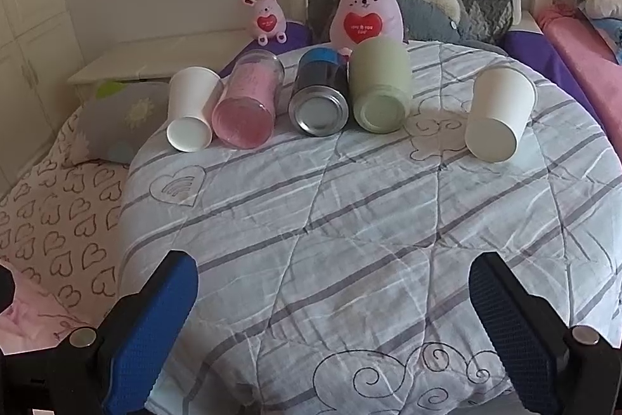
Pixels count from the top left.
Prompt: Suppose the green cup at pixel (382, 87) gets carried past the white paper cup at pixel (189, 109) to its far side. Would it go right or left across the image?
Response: left

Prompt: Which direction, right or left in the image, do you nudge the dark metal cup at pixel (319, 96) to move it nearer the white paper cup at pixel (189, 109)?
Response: left

